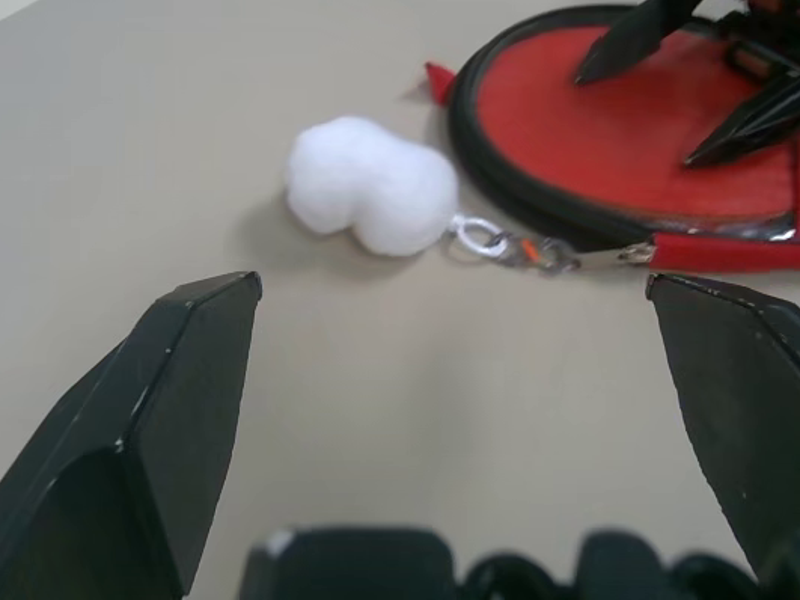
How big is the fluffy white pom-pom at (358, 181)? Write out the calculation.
True span ≈ 6.4 cm
Edges: (291, 156), (450, 216)
Span in the image = √((450 − 291)² + (216 − 156)²) = 170 px
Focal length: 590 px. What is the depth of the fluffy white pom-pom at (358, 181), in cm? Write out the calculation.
Depth = focal length × true span ÷ span in the image = 590 × 6.4 ÷ 170 = 22.2 cm
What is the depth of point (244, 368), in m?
0.09
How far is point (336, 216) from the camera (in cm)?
22.0
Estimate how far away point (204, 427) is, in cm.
7.4
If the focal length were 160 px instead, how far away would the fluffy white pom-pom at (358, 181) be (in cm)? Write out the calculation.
Depth = focal length × true span ÷ span in the image = 160 × 6.4 ÷ 170 = 6.0 cm
